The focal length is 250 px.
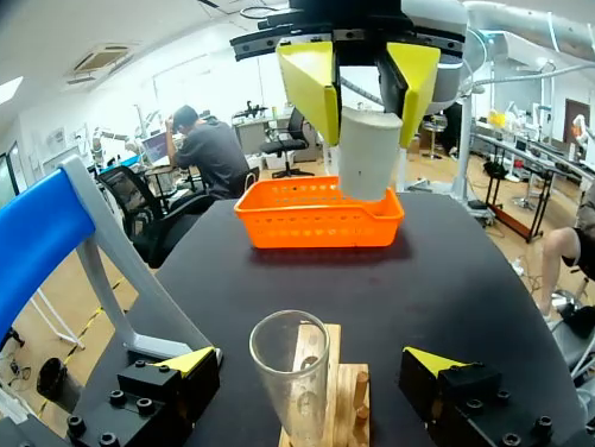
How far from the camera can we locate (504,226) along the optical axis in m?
1.790

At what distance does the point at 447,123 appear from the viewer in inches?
148.59

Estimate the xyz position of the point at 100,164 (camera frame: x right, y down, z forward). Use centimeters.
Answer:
(-234.5, -80.5, 228.2)

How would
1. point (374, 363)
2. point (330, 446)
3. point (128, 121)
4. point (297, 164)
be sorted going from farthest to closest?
1. point (128, 121)
2. point (297, 164)
3. point (374, 363)
4. point (330, 446)

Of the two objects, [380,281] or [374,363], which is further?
[380,281]

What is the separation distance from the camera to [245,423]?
194 mm

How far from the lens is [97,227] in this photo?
168 millimetres

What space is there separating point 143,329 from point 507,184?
4.221 metres

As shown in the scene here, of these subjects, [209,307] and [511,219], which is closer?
[209,307]

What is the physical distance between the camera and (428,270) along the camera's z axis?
0.367 meters

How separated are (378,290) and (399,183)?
1701 millimetres

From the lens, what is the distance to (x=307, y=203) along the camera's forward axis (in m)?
0.554

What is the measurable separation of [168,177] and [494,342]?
3079 mm

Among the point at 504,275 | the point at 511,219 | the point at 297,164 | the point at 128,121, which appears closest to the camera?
the point at 504,275

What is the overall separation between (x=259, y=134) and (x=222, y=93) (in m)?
2.065

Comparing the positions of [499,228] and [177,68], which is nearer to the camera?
[499,228]

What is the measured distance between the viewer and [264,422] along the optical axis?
19.5 cm

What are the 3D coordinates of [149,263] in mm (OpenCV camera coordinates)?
(-742, 173, 1089)

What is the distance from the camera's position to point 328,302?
0.339 meters

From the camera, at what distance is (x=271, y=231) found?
448 mm

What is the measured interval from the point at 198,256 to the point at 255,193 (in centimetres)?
17.7

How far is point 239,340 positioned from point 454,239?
0.434 metres

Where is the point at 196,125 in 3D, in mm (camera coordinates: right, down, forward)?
(-719, -723, 1618)
